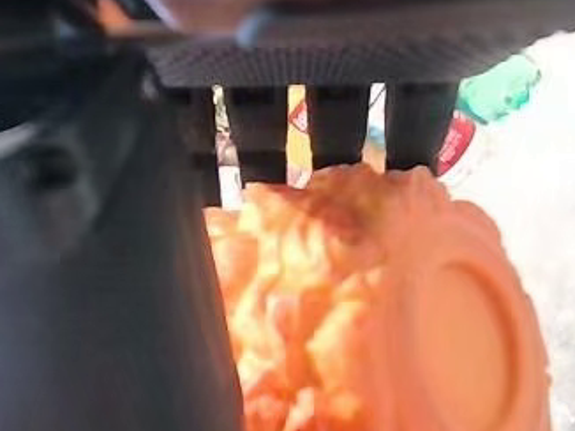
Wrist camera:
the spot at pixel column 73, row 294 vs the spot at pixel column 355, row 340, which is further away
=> the spot at pixel column 355, row 340
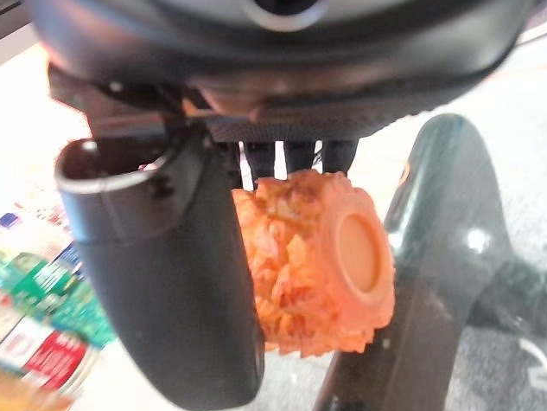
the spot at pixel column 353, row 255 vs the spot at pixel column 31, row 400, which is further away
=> the spot at pixel column 31, row 400
